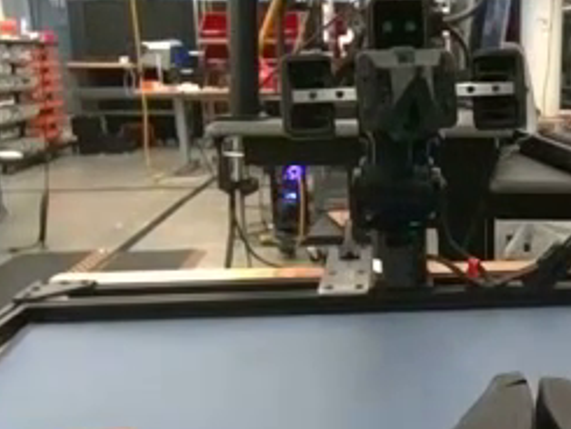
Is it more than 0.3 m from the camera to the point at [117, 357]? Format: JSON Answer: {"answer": true}
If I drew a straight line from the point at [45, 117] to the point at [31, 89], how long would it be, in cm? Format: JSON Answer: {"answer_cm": 16.1}
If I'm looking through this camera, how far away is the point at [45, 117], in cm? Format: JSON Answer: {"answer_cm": 466.8}
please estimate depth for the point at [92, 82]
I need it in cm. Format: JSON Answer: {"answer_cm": 469.3}
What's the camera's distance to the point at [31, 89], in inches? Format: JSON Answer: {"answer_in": 182.0}
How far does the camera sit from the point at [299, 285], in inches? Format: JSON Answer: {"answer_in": 26.8}
